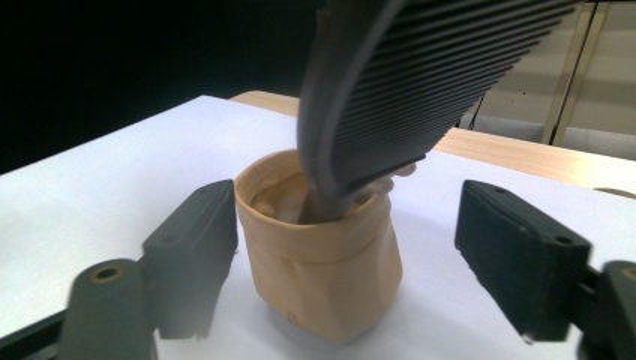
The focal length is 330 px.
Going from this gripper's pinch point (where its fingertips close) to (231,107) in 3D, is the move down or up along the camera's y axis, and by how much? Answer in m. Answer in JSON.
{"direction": "up", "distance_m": 0.114}

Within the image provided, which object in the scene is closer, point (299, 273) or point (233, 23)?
point (299, 273)

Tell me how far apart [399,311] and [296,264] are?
0.249 feet

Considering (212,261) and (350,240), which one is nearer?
(212,261)

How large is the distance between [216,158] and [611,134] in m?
1.349

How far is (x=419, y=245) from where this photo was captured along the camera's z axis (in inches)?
8.67

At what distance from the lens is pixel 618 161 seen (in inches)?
12.05

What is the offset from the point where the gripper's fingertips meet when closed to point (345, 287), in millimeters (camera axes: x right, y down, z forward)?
(4, 42, 33)

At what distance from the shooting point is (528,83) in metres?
1.176

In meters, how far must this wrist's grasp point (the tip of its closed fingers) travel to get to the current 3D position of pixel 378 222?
0.040

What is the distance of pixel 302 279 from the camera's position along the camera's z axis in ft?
0.477

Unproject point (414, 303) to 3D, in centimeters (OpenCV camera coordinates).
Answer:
(5.5, 7.0, 18.3)

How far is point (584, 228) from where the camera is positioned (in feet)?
0.709

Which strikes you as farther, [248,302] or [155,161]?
[155,161]

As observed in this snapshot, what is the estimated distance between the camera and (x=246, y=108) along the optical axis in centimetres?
47.2

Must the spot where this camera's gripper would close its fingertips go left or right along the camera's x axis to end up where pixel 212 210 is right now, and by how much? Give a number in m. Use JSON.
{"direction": "left", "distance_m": 0.036}

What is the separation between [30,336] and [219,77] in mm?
1340

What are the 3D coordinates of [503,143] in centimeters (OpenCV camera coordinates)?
(20.5, -4.0, 35.8)

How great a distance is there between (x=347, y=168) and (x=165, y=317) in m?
0.058

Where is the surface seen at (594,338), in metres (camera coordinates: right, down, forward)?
(0.052, 0.030, 0.061)

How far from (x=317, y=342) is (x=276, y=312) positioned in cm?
3.1

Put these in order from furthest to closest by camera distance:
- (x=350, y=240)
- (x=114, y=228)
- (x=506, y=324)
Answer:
(x=114, y=228) → (x=506, y=324) → (x=350, y=240)

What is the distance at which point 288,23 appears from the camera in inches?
45.19

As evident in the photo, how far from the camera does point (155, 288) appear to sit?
67 millimetres

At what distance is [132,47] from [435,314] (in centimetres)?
114.5

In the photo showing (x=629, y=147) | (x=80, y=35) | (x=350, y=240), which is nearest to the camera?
(x=350, y=240)

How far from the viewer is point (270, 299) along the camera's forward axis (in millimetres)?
172
